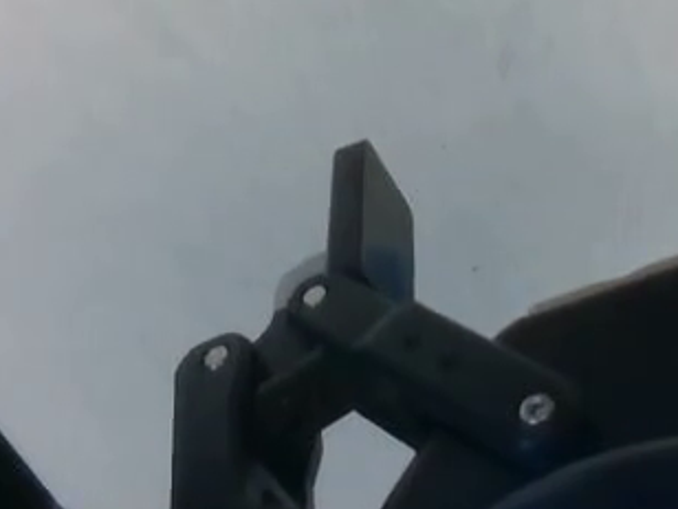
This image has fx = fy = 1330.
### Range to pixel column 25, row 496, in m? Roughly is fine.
About 0.78 meters

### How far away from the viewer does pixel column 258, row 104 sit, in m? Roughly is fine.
About 0.50 meters

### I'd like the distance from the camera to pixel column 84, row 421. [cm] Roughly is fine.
About 65 centimeters

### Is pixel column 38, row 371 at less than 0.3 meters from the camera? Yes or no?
No

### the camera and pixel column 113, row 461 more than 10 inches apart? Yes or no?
Yes

